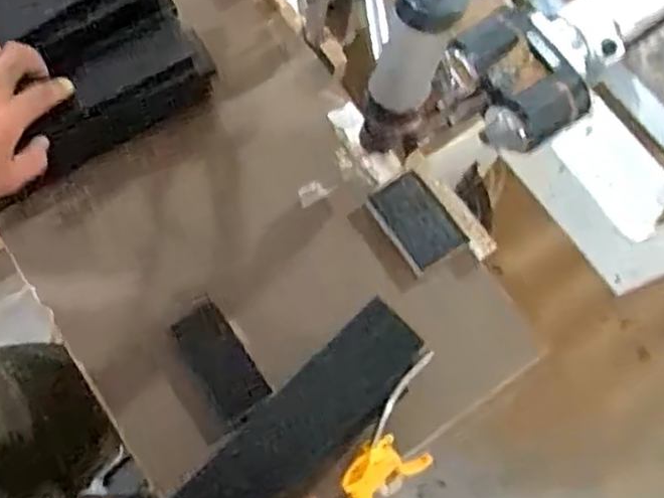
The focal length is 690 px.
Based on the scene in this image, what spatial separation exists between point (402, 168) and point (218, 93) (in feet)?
0.686

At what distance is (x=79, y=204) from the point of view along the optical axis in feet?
2.253

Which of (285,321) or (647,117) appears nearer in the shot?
(285,321)

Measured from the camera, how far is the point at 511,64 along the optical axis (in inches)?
28.31

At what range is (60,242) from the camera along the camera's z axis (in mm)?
676

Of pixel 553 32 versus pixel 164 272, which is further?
pixel 553 32

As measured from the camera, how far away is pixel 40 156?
57.8cm

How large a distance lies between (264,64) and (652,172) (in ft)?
2.010

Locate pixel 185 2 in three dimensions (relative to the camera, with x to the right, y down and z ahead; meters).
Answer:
(-0.159, -0.267, 0.743)

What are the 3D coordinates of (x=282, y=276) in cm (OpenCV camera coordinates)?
(-5.0, 2.7, 68.4)

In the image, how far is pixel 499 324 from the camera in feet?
2.195

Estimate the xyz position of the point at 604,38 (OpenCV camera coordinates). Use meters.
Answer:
(0.283, -0.220, 0.751)

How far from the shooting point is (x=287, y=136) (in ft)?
2.377

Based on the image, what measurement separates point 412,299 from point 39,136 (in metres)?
0.377

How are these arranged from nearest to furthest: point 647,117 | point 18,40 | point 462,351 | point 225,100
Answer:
point 18,40, point 462,351, point 225,100, point 647,117

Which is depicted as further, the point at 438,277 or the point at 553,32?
the point at 553,32

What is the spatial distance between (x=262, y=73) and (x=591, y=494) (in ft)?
3.656

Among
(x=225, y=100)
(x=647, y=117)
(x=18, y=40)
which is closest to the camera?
(x=18, y=40)

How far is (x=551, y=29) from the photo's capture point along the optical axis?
75.9cm

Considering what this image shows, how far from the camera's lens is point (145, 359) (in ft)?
2.179

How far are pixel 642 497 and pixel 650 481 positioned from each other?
5.7cm

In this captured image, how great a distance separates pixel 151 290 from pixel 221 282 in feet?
0.231

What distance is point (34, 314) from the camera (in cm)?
147.5
